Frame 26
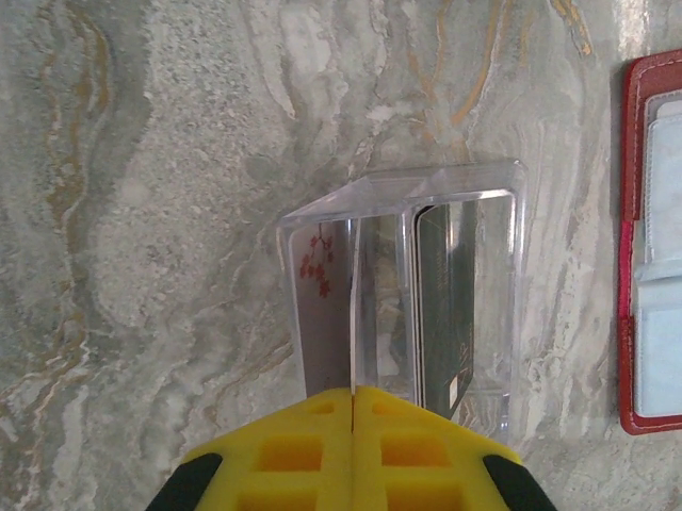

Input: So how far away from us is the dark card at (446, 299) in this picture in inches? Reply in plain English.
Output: I'd say 5.6 inches.
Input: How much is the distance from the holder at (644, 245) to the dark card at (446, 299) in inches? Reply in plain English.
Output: That's roughly 3.4 inches.
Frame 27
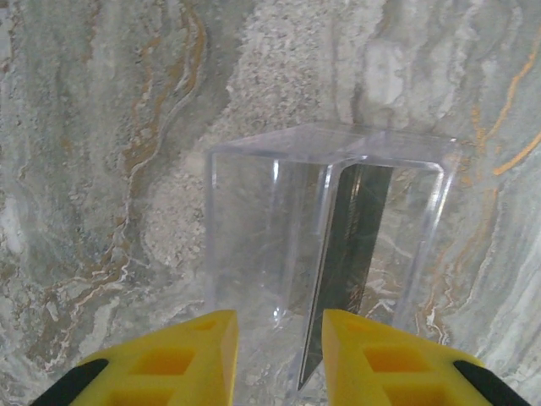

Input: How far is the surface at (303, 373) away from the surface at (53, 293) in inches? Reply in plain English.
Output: approx 6.7 inches
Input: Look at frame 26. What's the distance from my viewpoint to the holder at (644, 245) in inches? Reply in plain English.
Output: Approximately 6.3 inches.
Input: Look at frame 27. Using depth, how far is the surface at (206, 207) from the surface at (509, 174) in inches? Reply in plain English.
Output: Looks like 5.4 inches.
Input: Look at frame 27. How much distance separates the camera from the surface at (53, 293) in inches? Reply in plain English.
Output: Roughly 8.6 inches from the viewpoint.
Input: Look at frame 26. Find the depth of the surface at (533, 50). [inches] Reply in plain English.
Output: Roughly 5.7 inches from the viewpoint.
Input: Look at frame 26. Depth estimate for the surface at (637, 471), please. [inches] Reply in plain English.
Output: 8.0 inches, roughly.
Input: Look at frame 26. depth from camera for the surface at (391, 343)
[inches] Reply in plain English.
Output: Estimated at 7.4 inches.
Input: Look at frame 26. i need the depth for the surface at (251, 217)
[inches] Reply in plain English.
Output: 6.8 inches from the camera.
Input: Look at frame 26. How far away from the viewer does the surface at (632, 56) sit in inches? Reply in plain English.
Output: Somewhere near 5.7 inches.
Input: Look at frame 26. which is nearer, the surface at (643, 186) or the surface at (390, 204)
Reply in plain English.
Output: The surface at (390, 204), I think.
